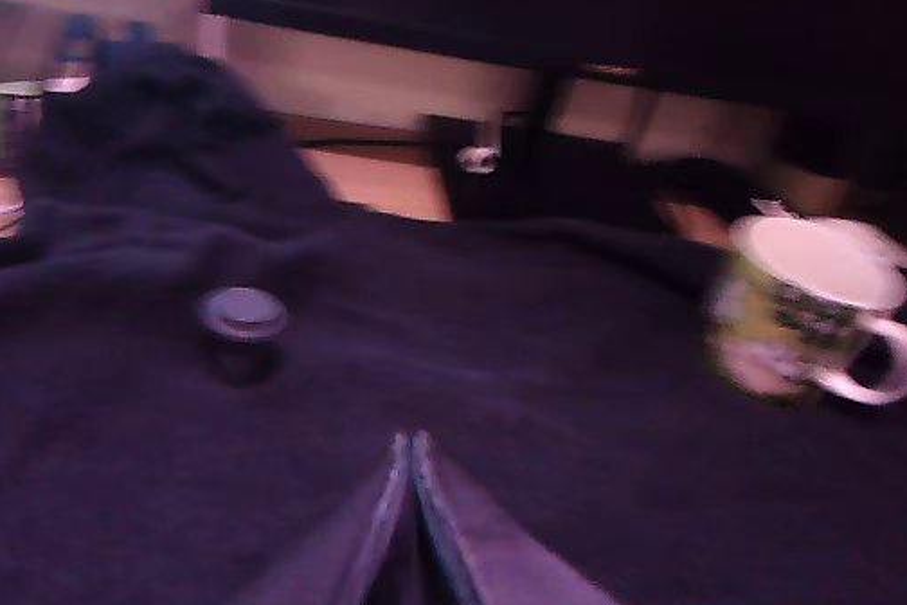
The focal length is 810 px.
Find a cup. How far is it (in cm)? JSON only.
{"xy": [799, 296], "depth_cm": 41.7}
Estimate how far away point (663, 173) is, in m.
0.69
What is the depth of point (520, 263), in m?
0.51
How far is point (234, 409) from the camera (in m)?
0.37
